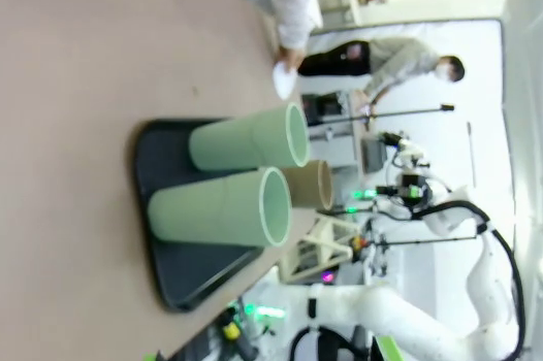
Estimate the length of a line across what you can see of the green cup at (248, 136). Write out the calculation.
True size ≈ 17.5 cm
Endpoints: (189, 139), (308, 134)
Size in the image = √((308 − 189)² + (139 − 134)²) = 119 px
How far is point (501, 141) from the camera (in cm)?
305.3
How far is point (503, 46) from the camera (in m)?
2.722
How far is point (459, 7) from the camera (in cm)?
254.0
